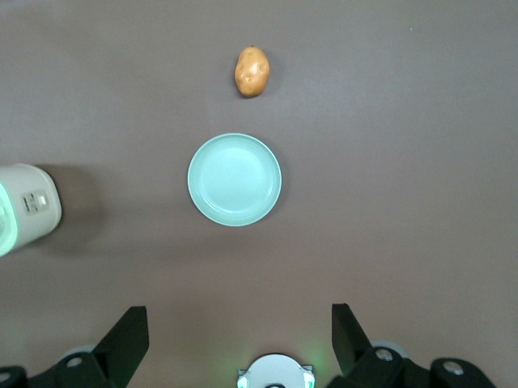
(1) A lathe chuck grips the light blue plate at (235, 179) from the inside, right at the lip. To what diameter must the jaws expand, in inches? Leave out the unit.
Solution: 7.2
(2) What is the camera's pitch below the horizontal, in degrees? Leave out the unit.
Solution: 80
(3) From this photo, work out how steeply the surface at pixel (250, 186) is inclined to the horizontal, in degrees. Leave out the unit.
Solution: 0
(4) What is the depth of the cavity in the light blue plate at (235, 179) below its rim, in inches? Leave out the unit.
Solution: 0.6
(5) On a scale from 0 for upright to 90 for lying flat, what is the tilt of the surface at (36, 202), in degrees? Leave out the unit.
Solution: 2
